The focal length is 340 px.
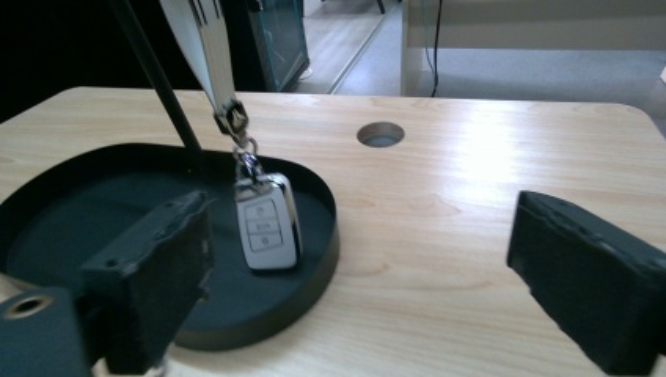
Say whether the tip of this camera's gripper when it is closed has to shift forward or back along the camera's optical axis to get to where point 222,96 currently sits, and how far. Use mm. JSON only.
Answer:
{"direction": "forward", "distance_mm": 56}

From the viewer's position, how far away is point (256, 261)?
0.231 metres

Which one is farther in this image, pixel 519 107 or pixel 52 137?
pixel 52 137

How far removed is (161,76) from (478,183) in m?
0.263

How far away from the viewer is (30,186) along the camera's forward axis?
1.010ft

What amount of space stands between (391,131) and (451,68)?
1862 millimetres

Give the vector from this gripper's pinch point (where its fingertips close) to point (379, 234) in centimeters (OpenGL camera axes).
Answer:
(2.6, -2.8, -14.4)

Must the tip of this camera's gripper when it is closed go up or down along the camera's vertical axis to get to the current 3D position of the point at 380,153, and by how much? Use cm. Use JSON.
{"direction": "up", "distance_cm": 4.1}

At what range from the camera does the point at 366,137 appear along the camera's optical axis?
35.9 cm

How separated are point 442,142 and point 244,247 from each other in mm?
216

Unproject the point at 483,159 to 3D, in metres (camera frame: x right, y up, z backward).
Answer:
(0.137, 0.026, -0.310)

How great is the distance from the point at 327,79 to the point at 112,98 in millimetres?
1663

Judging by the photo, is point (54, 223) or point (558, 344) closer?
point (558, 344)

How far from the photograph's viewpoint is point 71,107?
0.514 metres

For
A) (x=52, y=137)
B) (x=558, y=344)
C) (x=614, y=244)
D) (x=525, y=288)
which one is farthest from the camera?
(x=52, y=137)

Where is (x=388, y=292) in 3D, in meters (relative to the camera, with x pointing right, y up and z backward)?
(0.036, -0.067, -0.220)

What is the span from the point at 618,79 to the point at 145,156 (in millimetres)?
2160

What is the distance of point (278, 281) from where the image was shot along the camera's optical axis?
0.233 metres

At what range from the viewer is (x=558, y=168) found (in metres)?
0.289

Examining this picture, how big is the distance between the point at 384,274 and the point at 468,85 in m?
1.841

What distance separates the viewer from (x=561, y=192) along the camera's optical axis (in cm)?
26.8

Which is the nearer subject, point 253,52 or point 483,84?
point 253,52

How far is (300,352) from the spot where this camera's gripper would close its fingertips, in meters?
0.126

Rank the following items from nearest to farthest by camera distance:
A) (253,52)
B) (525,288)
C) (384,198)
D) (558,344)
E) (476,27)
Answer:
(558,344) → (525,288) → (384,198) → (476,27) → (253,52)

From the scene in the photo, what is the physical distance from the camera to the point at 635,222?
239mm

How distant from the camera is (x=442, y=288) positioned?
0.218 metres

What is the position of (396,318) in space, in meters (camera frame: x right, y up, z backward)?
(0.039, -0.079, -0.206)
